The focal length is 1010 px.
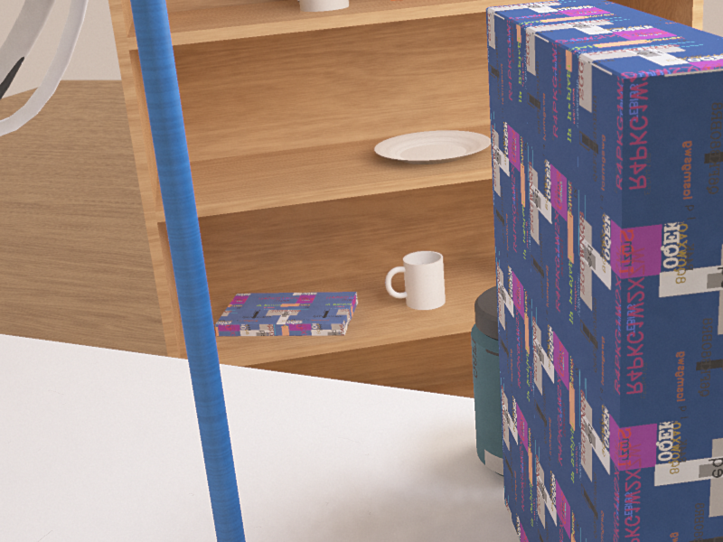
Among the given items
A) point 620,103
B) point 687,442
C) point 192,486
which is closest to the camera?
point 620,103

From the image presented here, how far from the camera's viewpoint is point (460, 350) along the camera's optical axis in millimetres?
2082

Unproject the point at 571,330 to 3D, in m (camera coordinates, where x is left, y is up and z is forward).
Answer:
(-0.083, -0.023, 0.402)

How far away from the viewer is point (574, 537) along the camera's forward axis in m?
0.436

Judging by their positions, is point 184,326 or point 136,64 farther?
point 136,64

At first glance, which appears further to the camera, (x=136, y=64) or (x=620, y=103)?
(x=136, y=64)

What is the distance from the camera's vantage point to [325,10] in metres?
1.587

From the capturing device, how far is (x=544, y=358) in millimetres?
453

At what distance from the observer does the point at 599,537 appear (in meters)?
0.396

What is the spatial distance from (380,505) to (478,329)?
0.120 meters

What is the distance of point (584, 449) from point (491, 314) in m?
0.187

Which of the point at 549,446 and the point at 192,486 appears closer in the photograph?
the point at 549,446

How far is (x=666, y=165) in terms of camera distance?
0.321 meters

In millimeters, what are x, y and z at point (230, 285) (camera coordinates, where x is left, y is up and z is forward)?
(251, -27, 1947)

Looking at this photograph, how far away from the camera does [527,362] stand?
49.0 cm

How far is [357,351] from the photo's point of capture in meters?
2.042

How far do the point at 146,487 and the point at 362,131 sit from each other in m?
1.314

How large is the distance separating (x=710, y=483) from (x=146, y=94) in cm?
25.7

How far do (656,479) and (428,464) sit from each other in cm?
28.9

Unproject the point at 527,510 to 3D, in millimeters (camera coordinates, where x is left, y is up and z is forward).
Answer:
(-87, -125, 530)

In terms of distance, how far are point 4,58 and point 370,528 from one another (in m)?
0.321

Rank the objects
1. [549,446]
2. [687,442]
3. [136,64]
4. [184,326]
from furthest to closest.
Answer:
[136,64] > [549,446] > [184,326] > [687,442]

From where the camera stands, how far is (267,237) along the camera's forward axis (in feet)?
6.321
